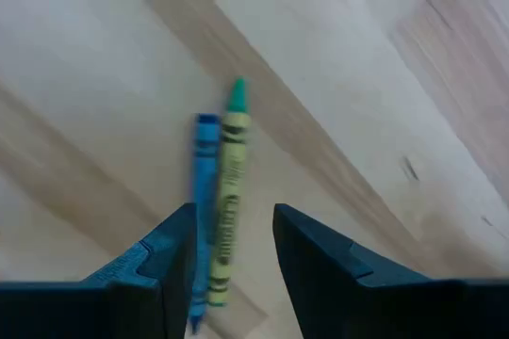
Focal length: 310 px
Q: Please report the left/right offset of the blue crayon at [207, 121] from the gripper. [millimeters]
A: Left 13mm
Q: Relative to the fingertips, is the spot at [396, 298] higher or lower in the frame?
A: Lower
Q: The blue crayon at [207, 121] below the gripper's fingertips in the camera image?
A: No
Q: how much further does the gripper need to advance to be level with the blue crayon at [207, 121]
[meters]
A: 0.019m
